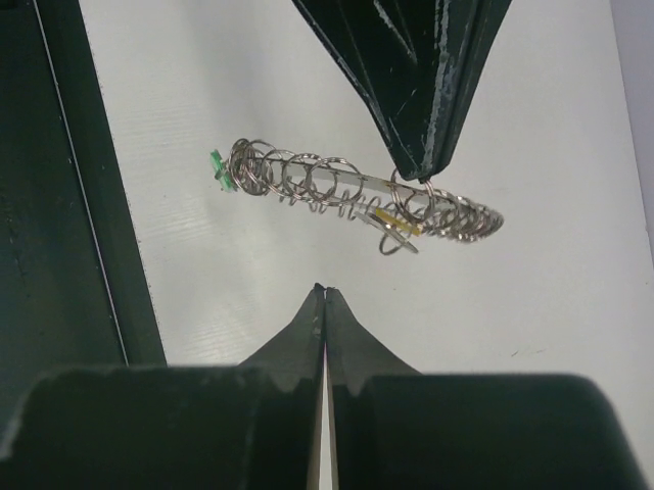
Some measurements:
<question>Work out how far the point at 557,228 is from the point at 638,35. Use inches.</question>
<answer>12.0in</answer>
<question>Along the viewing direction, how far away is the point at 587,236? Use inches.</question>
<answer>22.4in</answer>
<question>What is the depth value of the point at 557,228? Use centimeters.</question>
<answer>55.3cm</answer>
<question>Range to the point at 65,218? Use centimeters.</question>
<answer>36.7cm</answer>
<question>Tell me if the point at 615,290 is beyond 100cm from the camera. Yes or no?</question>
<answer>No</answer>
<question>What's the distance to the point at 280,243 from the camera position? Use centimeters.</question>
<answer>43.2cm</answer>
